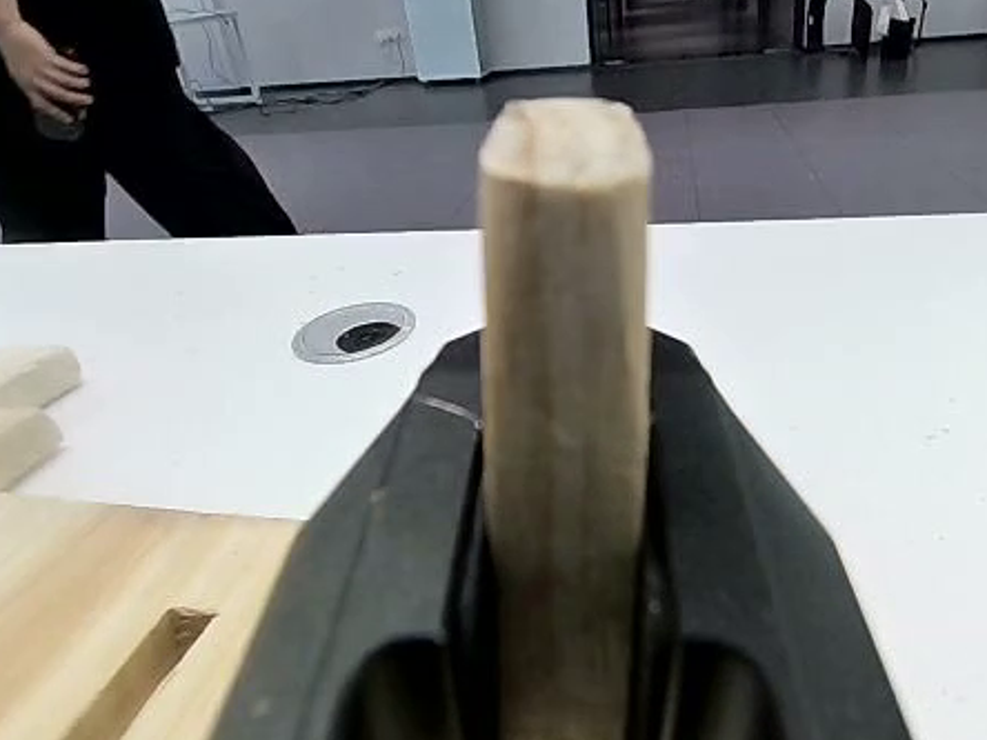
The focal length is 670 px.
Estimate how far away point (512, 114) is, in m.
0.063
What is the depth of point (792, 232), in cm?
34.5
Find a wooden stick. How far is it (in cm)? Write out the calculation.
Pixel: (599, 421)
Edge pixels: (485, 444), (647, 444)
Size in the image = 647 − 485 = 162 px
Actual size ≈ 1.4 cm
Depth = focal length × actual size / size in the image = 670 × 1.4 / 162 = 5.8 cm
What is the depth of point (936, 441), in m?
0.210
